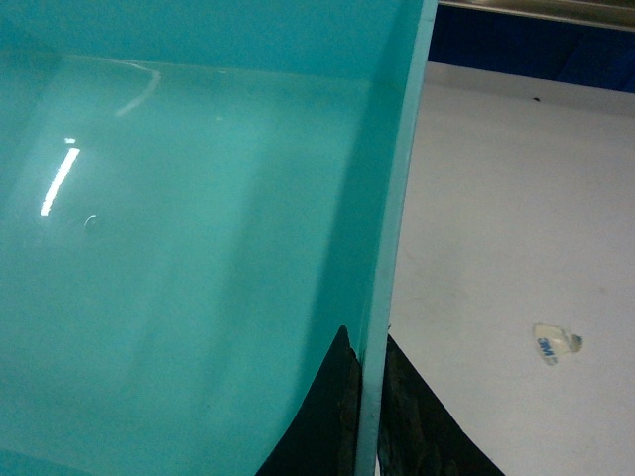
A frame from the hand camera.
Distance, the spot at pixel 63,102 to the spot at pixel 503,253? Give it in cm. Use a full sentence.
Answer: Between the spot at pixel 63,102 and the spot at pixel 503,253, the distance is 31.0 centimeters.
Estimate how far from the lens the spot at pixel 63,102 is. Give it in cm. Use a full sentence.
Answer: From the lens, the spot at pixel 63,102 is about 23.6 centimeters away.
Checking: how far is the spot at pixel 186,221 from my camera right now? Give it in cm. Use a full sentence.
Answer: Measured from the camera, the spot at pixel 186,221 is 20.5 centimeters away.
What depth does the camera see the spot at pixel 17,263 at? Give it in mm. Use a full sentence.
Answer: From the lens, the spot at pixel 17,263 is about 210 millimeters away.
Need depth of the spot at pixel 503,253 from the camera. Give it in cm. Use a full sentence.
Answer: The spot at pixel 503,253 lies at roughly 29.7 centimeters from the camera.
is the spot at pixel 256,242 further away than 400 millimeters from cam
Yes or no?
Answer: No.
